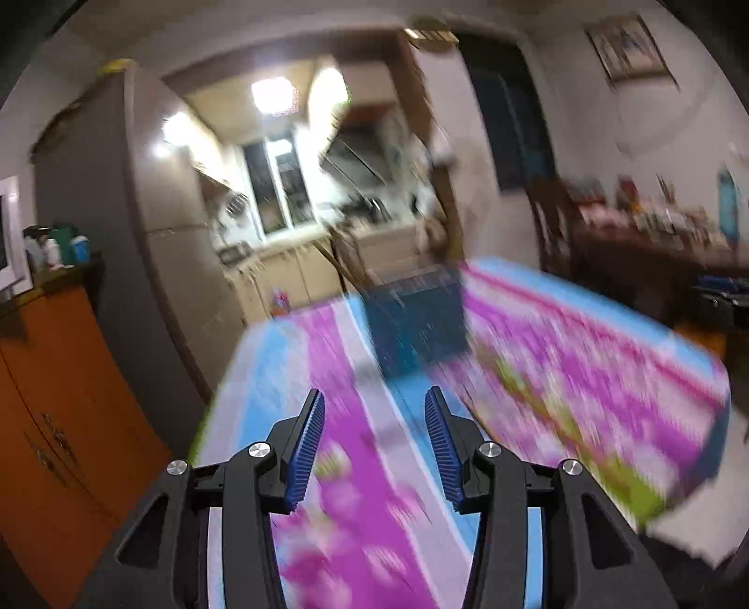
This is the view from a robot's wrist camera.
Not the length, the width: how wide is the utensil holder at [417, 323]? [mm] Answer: 139
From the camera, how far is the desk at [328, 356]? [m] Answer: 0.535
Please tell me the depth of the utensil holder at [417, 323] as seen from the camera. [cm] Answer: 39.1
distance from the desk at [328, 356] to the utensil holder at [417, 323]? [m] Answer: 0.213
